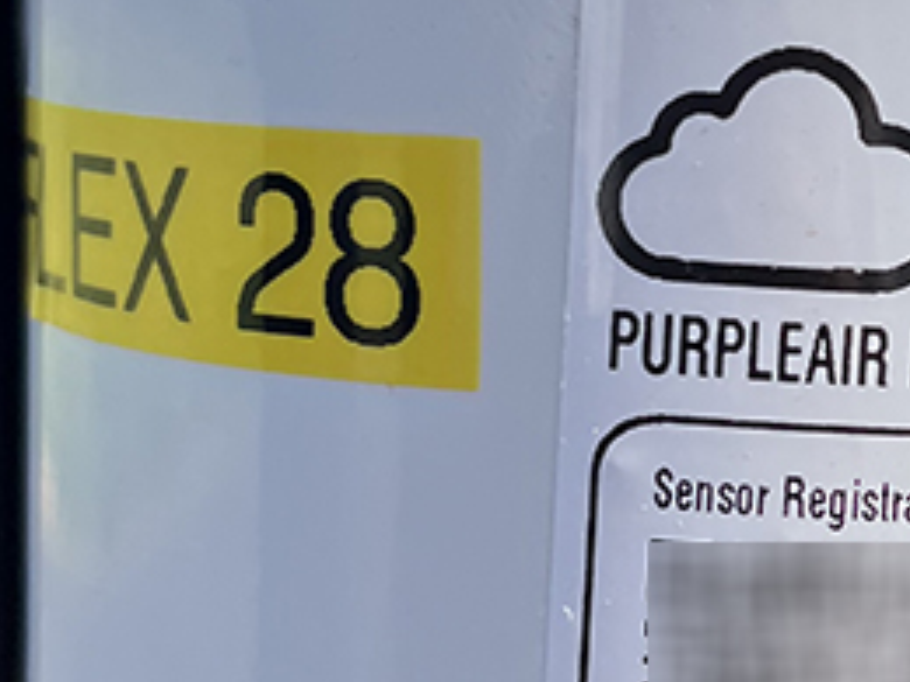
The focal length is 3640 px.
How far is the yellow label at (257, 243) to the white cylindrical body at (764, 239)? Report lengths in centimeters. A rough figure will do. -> Estimated: 3 centimetres.
